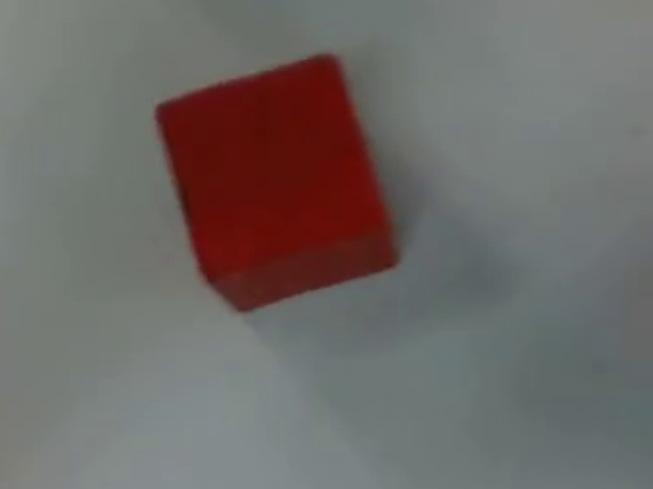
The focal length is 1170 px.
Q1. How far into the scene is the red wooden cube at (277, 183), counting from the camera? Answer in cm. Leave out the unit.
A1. 28.8

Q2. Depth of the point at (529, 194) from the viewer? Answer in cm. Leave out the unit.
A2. 33.1

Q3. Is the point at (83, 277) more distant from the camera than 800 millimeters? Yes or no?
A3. no

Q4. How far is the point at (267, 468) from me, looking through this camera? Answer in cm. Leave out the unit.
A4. 31.7

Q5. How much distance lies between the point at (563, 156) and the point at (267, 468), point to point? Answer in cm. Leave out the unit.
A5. 11.9

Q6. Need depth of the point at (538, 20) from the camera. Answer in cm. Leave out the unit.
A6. 34.5

